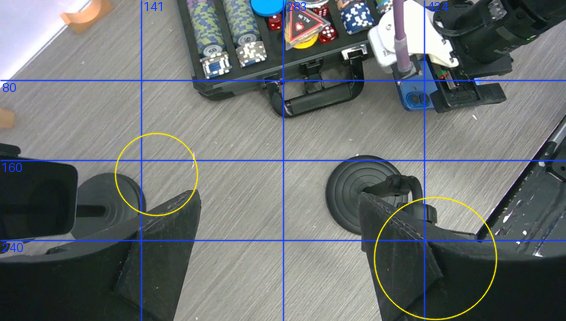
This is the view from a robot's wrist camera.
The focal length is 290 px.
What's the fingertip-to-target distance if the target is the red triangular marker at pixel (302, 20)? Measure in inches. 13.2
